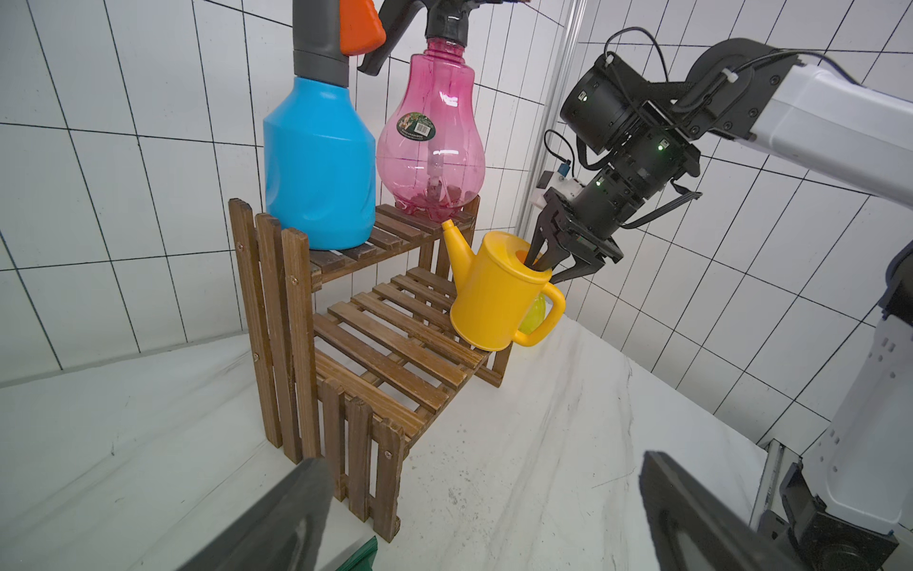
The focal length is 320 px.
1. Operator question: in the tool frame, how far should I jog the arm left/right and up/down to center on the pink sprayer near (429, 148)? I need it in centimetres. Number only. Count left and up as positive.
[+4.7, +5.5]
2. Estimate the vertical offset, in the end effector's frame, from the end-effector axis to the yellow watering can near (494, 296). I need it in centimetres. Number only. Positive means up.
-8.1
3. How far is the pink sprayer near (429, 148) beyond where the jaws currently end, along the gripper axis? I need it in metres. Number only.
0.322
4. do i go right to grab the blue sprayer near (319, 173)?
No
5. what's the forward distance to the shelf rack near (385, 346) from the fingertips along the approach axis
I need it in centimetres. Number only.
24.2
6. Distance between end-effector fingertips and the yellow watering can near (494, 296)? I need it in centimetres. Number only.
26.2
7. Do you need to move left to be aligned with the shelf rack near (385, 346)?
Yes
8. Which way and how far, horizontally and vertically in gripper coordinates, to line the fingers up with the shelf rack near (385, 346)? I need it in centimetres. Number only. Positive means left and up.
[+10.1, -14.0]
